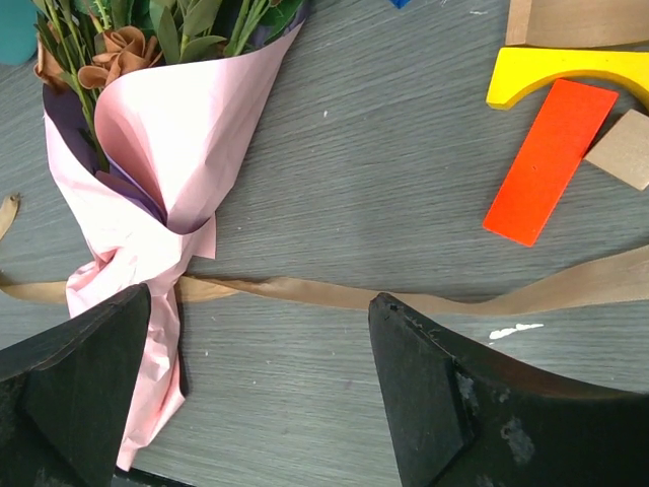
> Would the tan block at (641,146) survive a crop that discards everything to the left of the gripper? Return JSON.
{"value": "yes"}
> Is the right half of the image free of the tan block at (641,146)? Return JSON.
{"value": "no"}
